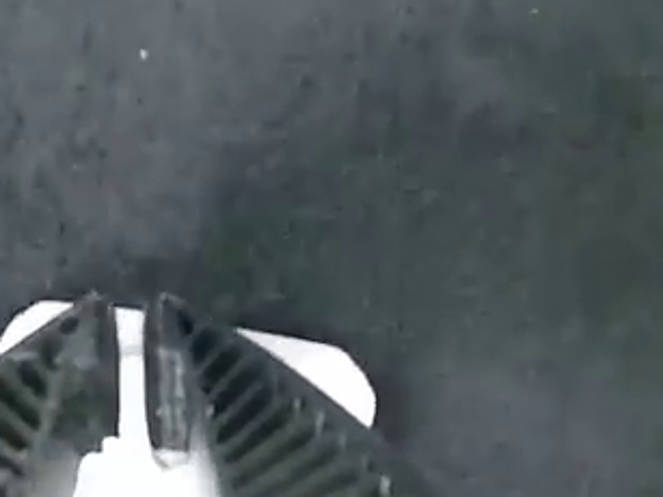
### Along the viewing direction, how far away is the point at column 91, row 5? Reply in plain English.
The point at column 91, row 5 sits about 12.7 centimeters away.

### Compute the norm of the vector from the small white two-prong plug seen at column 137, row 485 to the point at column 536, row 424. Reply in plain English.
I'd say 6.1 centimeters.

### How far back from the point at column 61, row 420 is the point at column 320, row 273 along the optical axis? Reply in plain English.
It's 3.7 centimeters farther away.

